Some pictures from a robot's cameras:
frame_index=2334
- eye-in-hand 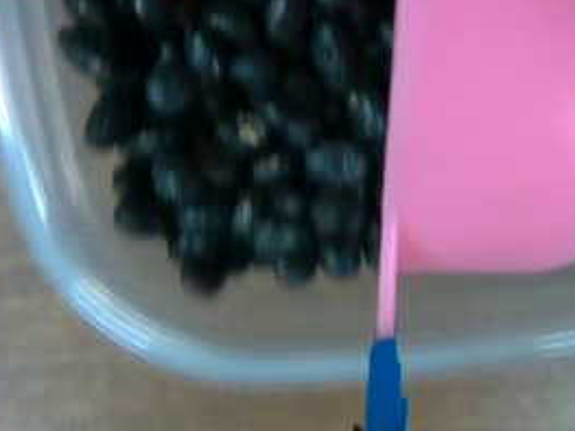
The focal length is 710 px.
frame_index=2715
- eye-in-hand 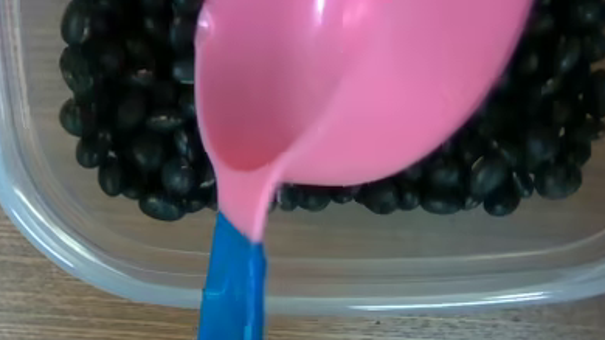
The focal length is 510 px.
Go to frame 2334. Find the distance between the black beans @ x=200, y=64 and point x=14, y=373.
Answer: Approximately 11.6 cm.
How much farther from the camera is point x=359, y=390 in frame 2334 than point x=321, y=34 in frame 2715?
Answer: 10.8 cm.
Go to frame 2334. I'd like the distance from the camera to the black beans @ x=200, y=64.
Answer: Approximately 13.6 cm.
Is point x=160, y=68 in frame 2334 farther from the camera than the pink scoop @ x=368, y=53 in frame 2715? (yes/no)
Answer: Yes.
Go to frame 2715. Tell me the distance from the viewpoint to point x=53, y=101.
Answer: Approximately 15.6 cm.
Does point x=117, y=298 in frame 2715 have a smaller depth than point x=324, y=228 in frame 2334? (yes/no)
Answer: No.
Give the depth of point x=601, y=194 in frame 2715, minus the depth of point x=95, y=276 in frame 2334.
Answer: 7.9 cm.
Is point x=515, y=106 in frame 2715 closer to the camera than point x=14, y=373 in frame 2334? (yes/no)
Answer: Yes.
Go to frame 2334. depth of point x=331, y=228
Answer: Approximately 14.0 cm.
